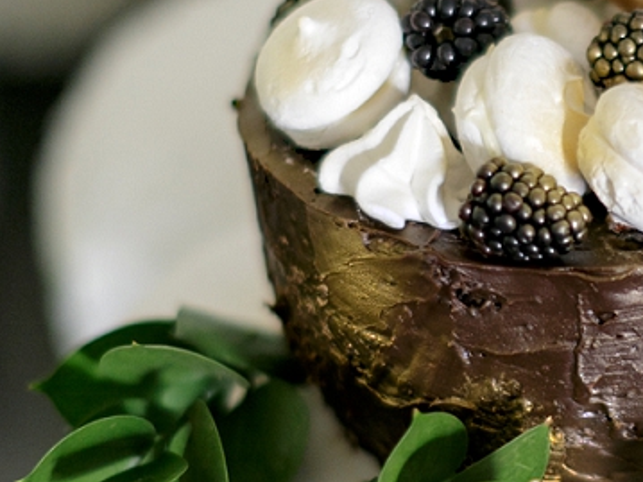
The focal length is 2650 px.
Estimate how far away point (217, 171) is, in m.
0.94
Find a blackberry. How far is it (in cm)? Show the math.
Location: (520, 214)
Opposite edges: (464, 201), (586, 232)
Span in pixels = √((586 - 464)² + (232 - 201)²) = 126 px
Real span ≈ 2.7 cm
Depth = focal length · real span / span in pixels = 2650 · 2.7 / 126 = 56.8 cm
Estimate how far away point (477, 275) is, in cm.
57.8
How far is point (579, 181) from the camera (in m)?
0.59
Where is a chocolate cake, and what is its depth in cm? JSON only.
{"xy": [625, 138], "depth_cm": 57.2}
